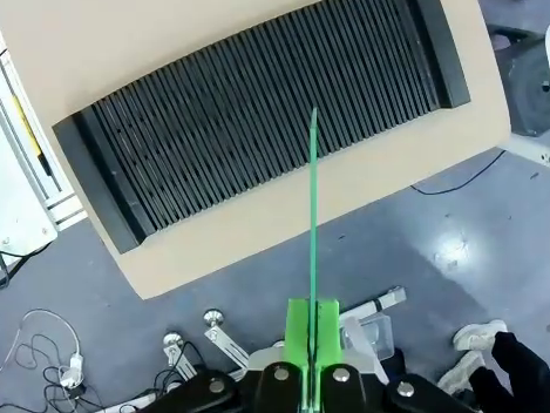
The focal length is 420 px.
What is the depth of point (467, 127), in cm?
55.6
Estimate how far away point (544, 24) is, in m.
1.405
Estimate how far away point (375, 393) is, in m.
0.107
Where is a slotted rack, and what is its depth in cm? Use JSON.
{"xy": [271, 112], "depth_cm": 48.4}
